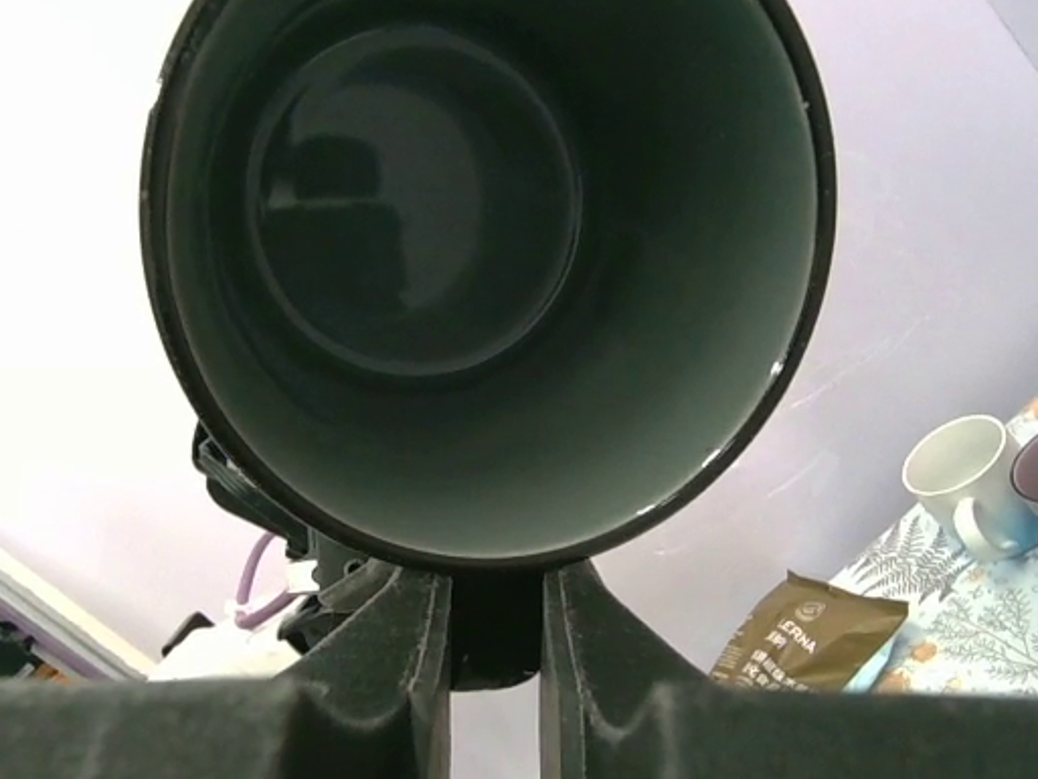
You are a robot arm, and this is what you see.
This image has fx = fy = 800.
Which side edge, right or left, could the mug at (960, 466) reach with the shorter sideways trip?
right
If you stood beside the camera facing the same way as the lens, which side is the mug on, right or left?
right
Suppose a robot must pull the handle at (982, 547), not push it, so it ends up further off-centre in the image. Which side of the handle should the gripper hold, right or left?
right
